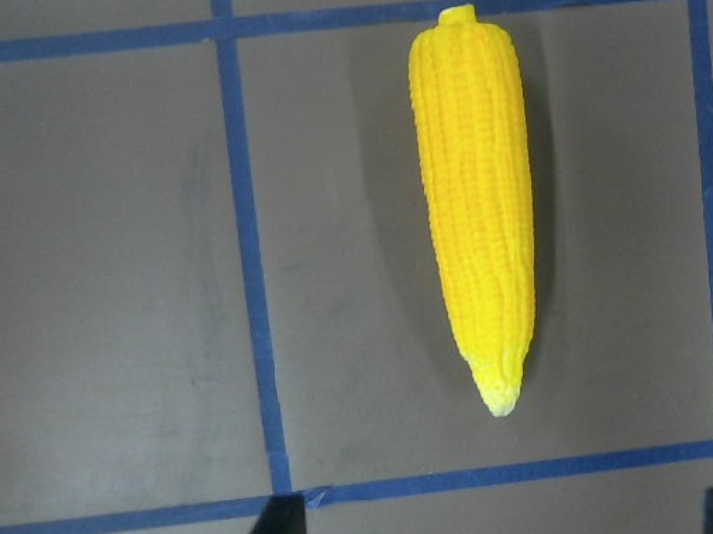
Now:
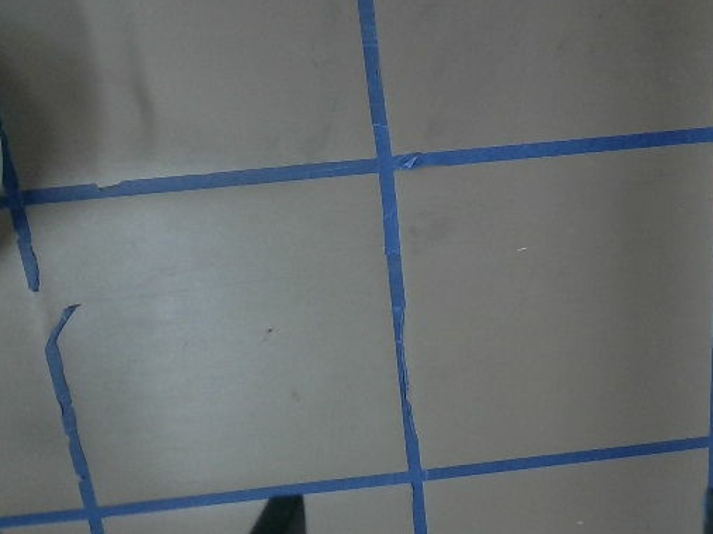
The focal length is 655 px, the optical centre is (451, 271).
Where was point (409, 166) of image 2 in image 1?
[316, 504]
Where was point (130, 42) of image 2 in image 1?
out of view
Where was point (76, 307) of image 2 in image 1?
out of view
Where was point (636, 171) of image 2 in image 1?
[617, 498]
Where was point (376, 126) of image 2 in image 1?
[272, 454]
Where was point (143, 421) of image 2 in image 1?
out of view
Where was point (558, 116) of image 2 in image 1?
[510, 433]
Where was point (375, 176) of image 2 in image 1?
hidden
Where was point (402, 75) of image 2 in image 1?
[304, 391]
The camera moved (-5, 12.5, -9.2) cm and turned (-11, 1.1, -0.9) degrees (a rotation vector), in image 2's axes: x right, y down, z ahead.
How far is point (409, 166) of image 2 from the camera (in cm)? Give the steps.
Match in image 1: (316, 504)
Lens distortion: small
With the camera's turn undone = (316, 504) rotated by (11, -1.1, 0.9) degrees = (307, 368)
Shift in y = 368 - 166 = 202 px
Pixels from centre = 368 - 271 = 97 px
Depth = (focal length * move down - pixels from centre * move ahead) / shift = (655 * 12.5 - 97 * (-9.2)) / 202 = (8187.5 - (-892.4)) / 202 = 9079.9 / 202 = 44.9 cm
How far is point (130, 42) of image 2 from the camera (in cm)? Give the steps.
Match in image 1: out of view, so can't triangulate
Depth by eye: about 41.2 cm
